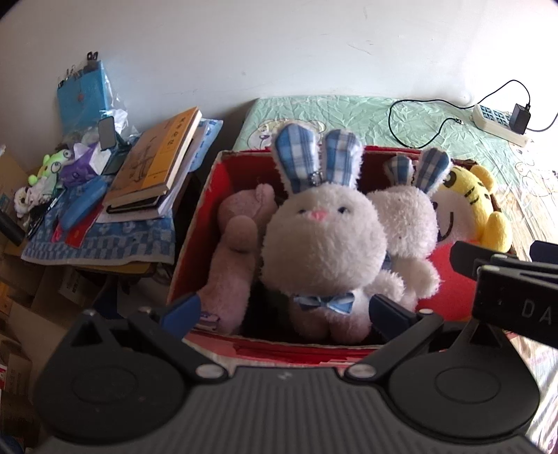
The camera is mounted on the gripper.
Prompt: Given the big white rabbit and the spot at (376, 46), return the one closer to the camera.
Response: the big white rabbit

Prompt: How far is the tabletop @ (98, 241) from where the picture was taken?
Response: 15.8 inches

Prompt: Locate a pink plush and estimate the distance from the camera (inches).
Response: (237, 251), 7.8 inches

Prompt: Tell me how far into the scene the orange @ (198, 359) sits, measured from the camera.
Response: There isn't an orange in this view.

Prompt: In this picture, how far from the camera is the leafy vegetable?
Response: I don't see a leafy vegetable.

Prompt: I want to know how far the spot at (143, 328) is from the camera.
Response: 2.9 inches

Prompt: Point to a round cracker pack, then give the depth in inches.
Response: No round cracker pack in view, so I can't say.

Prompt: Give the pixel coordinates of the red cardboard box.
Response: (195, 238)

